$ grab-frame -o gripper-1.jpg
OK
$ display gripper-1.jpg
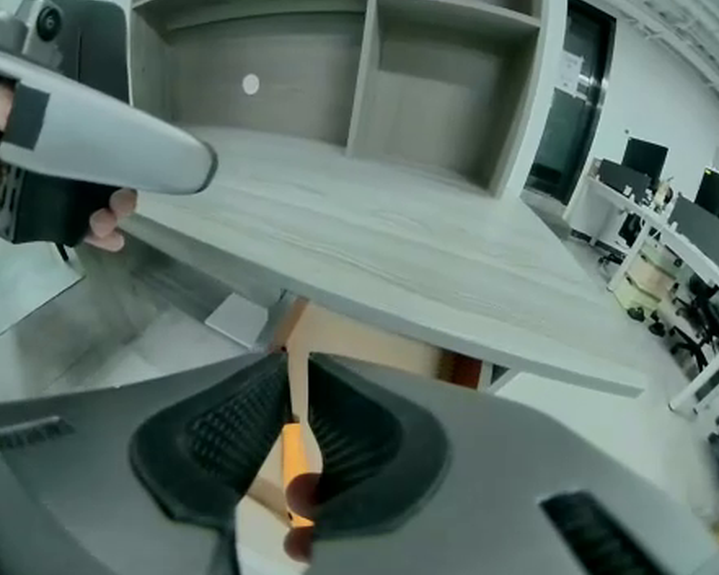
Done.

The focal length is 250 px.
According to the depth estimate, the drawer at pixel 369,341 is two hundred seventy millimetres from the camera.
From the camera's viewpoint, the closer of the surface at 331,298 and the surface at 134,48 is the surface at 331,298.
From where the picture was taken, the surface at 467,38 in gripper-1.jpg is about three hundred six millimetres away.
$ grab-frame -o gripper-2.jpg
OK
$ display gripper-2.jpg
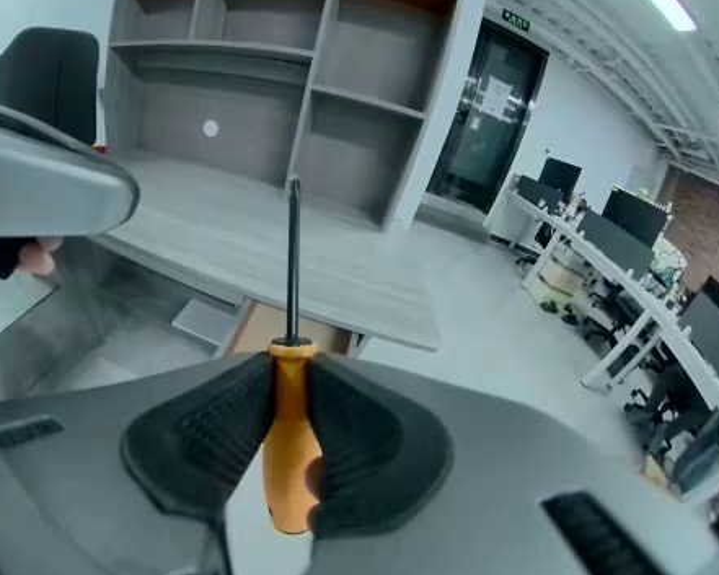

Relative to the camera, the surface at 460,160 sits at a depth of two thousand nine hundred seventy-seven millimetres.
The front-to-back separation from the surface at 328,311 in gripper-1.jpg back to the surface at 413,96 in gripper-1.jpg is one hundred eighteen millimetres.
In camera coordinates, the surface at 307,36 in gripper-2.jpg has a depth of three hundred ninety-four millimetres.
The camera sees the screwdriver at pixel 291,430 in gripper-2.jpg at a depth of one hundred fourteen millimetres.
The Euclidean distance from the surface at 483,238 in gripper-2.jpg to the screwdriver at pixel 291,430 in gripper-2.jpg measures three thousand five hundred forty-one millimetres.
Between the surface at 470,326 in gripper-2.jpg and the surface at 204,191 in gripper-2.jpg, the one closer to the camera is the surface at 204,191 in gripper-2.jpg.
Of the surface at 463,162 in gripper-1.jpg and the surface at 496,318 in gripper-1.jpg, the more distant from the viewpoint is the surface at 463,162 in gripper-1.jpg.
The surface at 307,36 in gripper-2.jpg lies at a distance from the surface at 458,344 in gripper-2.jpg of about one thousand six hundred ninety-one millimetres.
